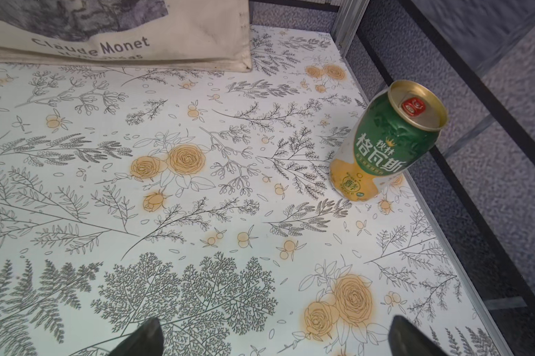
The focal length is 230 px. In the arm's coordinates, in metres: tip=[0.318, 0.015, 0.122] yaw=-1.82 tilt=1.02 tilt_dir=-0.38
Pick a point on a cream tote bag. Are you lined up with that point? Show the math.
Cream tote bag: pixel (100, 24)
Going straight down, the gripper lands at: (246, 336)
Error right in the picture ~ -0.170 m
Error up in the picture ~ 0.247 m
Picture right, in the arm's axes = (cos(yaw), sin(yaw)) = (cos(-1.82), sin(-1.82)) = (-0.247, -0.969)
Picture up, in the arm's axes = (-sin(yaw), cos(yaw)) = (0.969, -0.247)
Move = error right * picture right + error up * picture up = -0.170 * (-0.247, -0.969) + 0.247 * (0.969, -0.247) = (0.281, 0.104) m
Goal = tip + move = (0.318, 0.015) + (0.281, 0.104) = (0.599, 0.119) m
Length of the move = sqrt(0.281**2 + 0.104**2) = 0.300 m
Lined up (within 0.02 m)? 0.300 >= 0.02, so no
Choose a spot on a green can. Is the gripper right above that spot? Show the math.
Green can: pixel (386, 143)
Going straight down, the gripper lands at: (246, 336)
Error right in the picture ~ 0.100 m
Error up in the picture ~ 0.133 m
Picture right, in the arm's axes = (cos(yaw), sin(yaw)) = (cos(-1.82), sin(-1.82)) = (-0.247, -0.969)
Picture up, in the arm's axes = (-sin(yaw), cos(yaw)) = (0.969, -0.247)
Move = error right * picture right + error up * picture up = 0.100 * (-0.247, -0.969) + 0.133 * (0.969, -0.247) = (0.104, -0.130) m
Goal = tip + move = (0.318, 0.015) + (0.104, -0.130) = (0.422, -0.115) m
Length of the move = sqrt(0.104**2 + (-0.130)**2) = 0.166 m
Lined up (within 0.02 m)? 0.166 >= 0.02, so no
